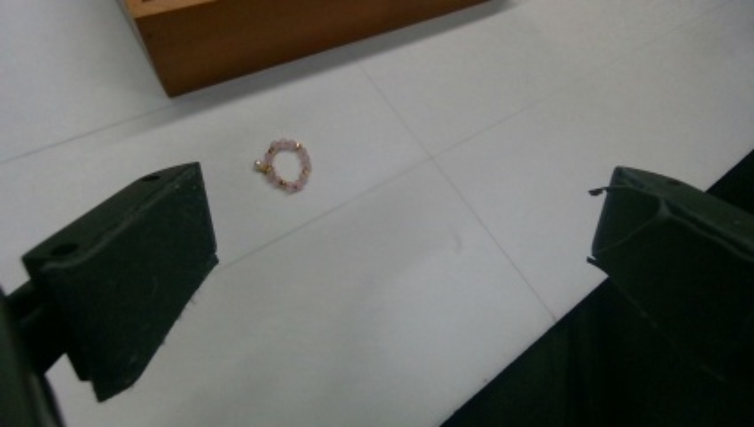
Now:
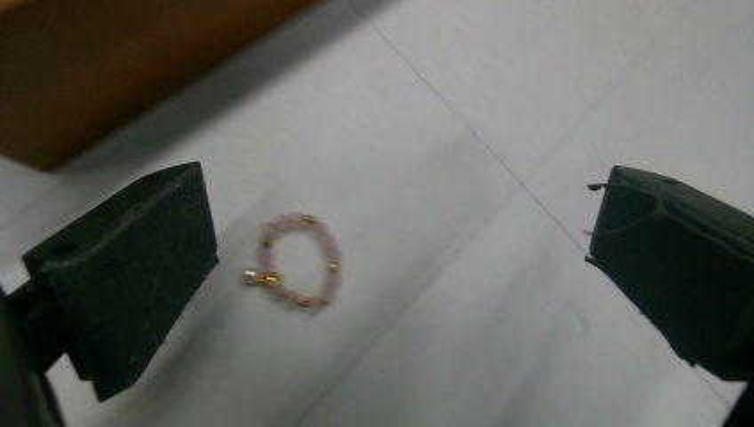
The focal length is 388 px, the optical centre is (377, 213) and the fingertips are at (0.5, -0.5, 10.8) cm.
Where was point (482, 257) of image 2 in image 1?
[397, 189]
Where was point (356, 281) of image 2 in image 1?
[315, 184]
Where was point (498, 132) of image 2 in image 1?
[422, 128]
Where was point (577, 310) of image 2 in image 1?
[453, 233]
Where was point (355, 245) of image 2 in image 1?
[319, 165]
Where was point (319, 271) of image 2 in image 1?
[297, 172]
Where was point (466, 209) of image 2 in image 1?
[393, 162]
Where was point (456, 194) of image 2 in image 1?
[388, 154]
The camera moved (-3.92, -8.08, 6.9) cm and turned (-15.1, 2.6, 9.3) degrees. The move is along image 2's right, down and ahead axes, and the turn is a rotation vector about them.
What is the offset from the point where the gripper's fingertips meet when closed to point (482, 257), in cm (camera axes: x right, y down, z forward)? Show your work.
Same point in image 1: (397, 189)
Lens distortion: small
Without the rotation = (397, 189) rotated by (15.1, -2.6, -9.3) degrees = (367, 81)
Disparity in y = 81 - 257 = -176 px
Pixels from centre = 81 - 213 = -132 px
Depth = (focal length * move down - pixels from centre * move ahead) / disparity = (388 * (-8.08) - (-132) * 6.9) / (-176) = (-3135.04 - (-910.8)) / (-176) = -2224.24 / (-176) = 12.6 cm
Right of the camera = (x - centre x) * depth / focal length = (482 - 377) * 12.6 / 388 = 3.4 cm
Down from the camera = (y - centre y) * depth / focal length = (257 - 213) * 12.6 / 388 = 1.4 cm
From the fingertips = (right, down, depth) - fingertips = (3.4, 1.4, 12.6) - (0.5, -0.5, 10.8) = (2.9, 1.9, 1.8) cm
If I closed now, would that point be between the fingertips? no
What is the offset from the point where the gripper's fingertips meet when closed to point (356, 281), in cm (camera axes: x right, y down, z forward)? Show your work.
Same point in image 1: (315, 184)
Lens distortion: small
Without the rotation = (315, 184) rotated by (15.1, -2.6, -9.3) degrees = (280, 89)
Disparity in y = 89 - 281 = -192 px
Pixels from centre = 89 - 213 = -124 px
Depth = (focal length * move down - pixels from centre * move ahead) / disparity = (388 * (-8.08) - (-124) * 6.9) / (-192) = (-3135.04 - (-855.6)) / (-192) = -2279.44 / (-192) = 11.9 cm
Right of the camera = (x - centre x) * depth / focal length = (356 - 377) * 11.9 / 388 = -0.6 cm
Down from the camera = (y - centre y) * depth / focal length = (281 - 213) * 11.9 / 388 = 2.1 cm
From the fingertips = (right, down, depth) - fingertips = (-0.6, 2.1, 11.9) - (0.5, -0.5, 10.8) = (-1.1, 2.6, 1.1) cm
If I closed now, would that point be between the fingertips? no
